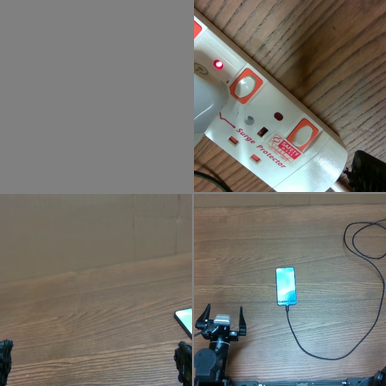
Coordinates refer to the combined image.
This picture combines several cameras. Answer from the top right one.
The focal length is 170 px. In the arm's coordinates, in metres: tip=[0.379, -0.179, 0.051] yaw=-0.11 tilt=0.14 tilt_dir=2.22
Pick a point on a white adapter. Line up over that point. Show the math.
White adapter: at (197, 88)
Going straight down, the gripper lands at: (273, 130)
Offset right in the picture ≈ -0.036 m
Offset up in the picture ≈ 0.038 m
Picture right, in the arm's axes = (cos(yaw), sin(yaw)) = (cos(-0.11), sin(-0.11)) = (0.994, -0.110)
Picture up, in the arm's axes = (-sin(yaw), cos(yaw)) = (0.110, 0.994)
Move = offset right × picture right + offset up × picture up = -0.036 × (0.994, -0.110) + 0.038 × (0.110, 0.994) = (-0.032, 0.042) m
New position = tip + move = (0.379, -0.179) + (-0.032, 0.042) = (0.347, -0.137) m
Distance to move = √((-0.032)² + 0.042²) = 0.053 m
Lined up to begin with (within 0.02 m)? 0.053 ≥ 0.02, so no
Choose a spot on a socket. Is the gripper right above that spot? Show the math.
Socket: at (276, 132)
Going straight down, the gripper lands at: (273, 130)
Offset right in the picture ≈ 0.002 m
Offset up in the picture ≈ -0.003 m
Picture right, in the arm's axes = (cos(yaw), sin(yaw)) = (cos(-0.11), sin(-0.11)) = (0.994, -0.110)
Picture up, in the arm's axes = (-sin(yaw), cos(yaw)) = (0.110, 0.994)
Move = offset right × picture right + offset up × picture up = 0.002 × (0.994, -0.110) + (-0.003) × (0.110, 0.994) = (0.002, -0.003) m
New position = tip + move = (0.379, -0.179) + (0.002, -0.003) = (0.381, -0.182) m
Distance to move = √(0.002² + (-0.003)²) = 0.004 m
Lined up (within 0.02 m)? 0.004 < 0.02, so yes
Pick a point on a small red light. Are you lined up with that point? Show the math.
Small red light: at (218, 65)
Going straight down, the gripper lands at: (273, 130)
Offset right in the picture ≈ -0.038 m
Offset up in the picture ≈ 0.045 m
Picture right, in the arm's axes = (cos(yaw), sin(yaw)) = (cos(-0.11), sin(-0.11)) = (0.994, -0.110)
Picture up, in the arm's axes = (-sin(yaw), cos(yaw)) = (0.110, 0.994)
Move = offset right × picture right + offset up × picture up = -0.038 × (0.994, -0.110) + 0.045 × (0.110, 0.994) = (-0.033, 0.049) m
New position = tip + move = (0.379, -0.179) + (-0.033, 0.049) = (0.346, -0.130) m
Distance to move = √((-0.033)² + 0.049²) = 0.059 m
Lined up (within 0.02 m)? 0.059 ≥ 0.02, so no
